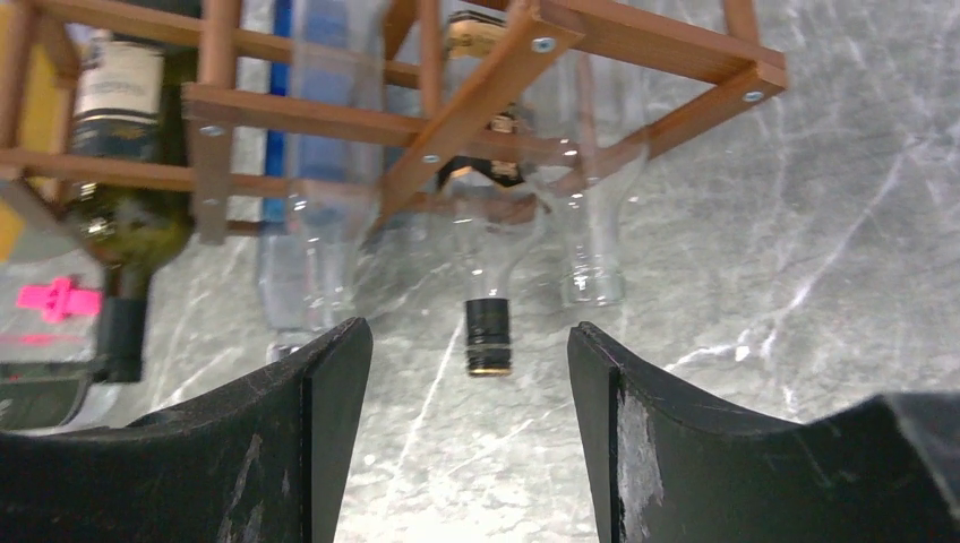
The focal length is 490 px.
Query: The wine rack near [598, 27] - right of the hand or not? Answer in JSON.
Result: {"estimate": true}
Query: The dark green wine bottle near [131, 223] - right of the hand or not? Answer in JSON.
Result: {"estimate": false}
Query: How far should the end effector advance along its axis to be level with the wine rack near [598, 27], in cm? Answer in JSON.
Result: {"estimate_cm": 9.6}
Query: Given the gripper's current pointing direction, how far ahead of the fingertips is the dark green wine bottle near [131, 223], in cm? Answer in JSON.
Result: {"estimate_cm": 14.4}
